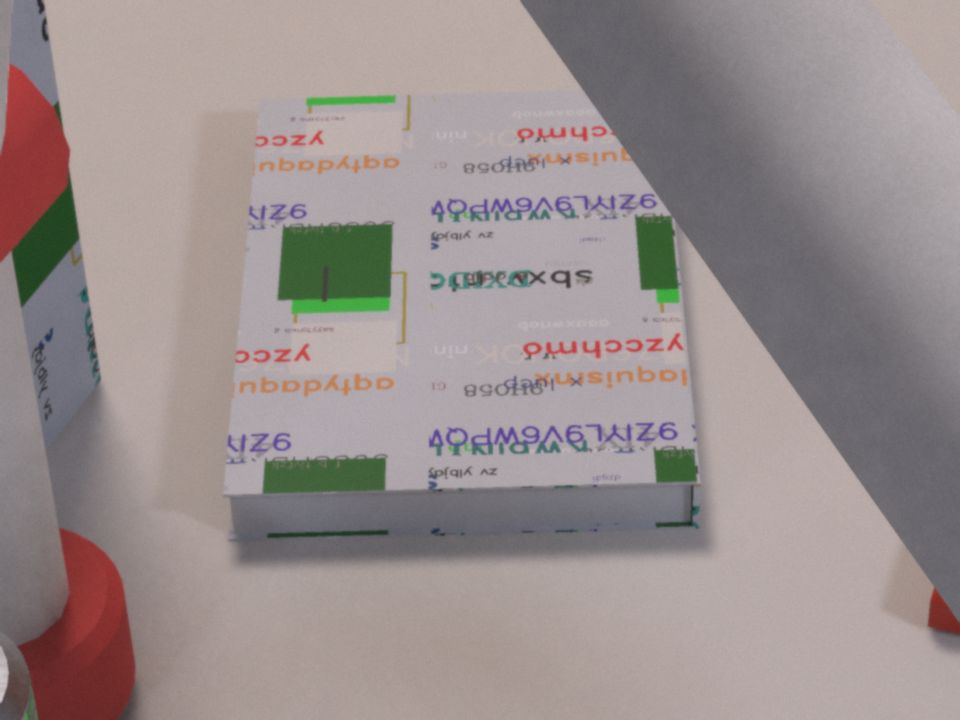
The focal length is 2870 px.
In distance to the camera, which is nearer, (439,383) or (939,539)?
(939,539)

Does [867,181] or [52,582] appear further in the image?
[52,582]

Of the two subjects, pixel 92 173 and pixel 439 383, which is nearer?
pixel 439 383

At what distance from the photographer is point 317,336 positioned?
0.863 meters

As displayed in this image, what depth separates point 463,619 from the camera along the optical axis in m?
0.794

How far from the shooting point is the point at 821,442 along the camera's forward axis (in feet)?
2.775

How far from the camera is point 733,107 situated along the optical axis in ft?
1.249

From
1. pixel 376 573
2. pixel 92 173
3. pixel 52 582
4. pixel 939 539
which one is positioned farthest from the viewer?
pixel 92 173

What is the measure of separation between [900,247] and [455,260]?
0.524 meters

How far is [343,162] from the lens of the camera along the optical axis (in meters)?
0.931

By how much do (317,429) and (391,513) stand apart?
0.113 feet

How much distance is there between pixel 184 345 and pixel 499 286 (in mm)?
100

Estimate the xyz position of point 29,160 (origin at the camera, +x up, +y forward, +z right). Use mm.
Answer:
(47, 669, -105)

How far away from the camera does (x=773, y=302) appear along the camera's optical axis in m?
0.380

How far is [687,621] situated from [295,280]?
0.579 feet

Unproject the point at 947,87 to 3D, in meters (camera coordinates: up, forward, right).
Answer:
(0.094, 0.985, 0.161)

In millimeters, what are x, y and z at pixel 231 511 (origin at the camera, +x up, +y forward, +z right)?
(-43, 816, -71)

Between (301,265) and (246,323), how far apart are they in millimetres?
32

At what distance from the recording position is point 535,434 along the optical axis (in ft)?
2.707

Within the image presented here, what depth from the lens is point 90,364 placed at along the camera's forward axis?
0.868 metres

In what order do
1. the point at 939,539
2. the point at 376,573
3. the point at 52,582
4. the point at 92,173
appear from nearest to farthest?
the point at 939,539 → the point at 52,582 → the point at 376,573 → the point at 92,173

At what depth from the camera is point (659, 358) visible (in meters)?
0.850

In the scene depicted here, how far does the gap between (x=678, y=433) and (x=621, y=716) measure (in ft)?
0.318
